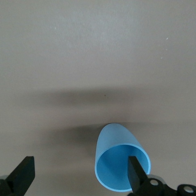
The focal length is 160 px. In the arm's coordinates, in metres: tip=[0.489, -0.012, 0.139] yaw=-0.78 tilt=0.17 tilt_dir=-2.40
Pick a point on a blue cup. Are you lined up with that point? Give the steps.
Blue cup: at (120, 161)
Where the gripper would land: (86, 112)
Offset right in the image ≈ 0.060 m
Offset up in the image ≈ -0.077 m
Image right, in the arm's axes = (cos(yaw), sin(yaw)) = (cos(-0.78), sin(-0.78)) = (0.711, -0.703)
Image up, in the arm's axes = (-sin(yaw), cos(yaw)) = (0.703, 0.711)
Move = offset right × image right + offset up × image up = 0.060 × (0.711, -0.703) + (-0.077) × (0.703, 0.711) = (-0.011, -0.097) m
New position = tip + move = (0.489, -0.012) + (-0.011, -0.097) = (0.478, -0.109) m
Length of the move = √((-0.011)² + (-0.097)²) = 0.098 m
Lined up (within 0.02 m)? 0.098 ≥ 0.02, so no
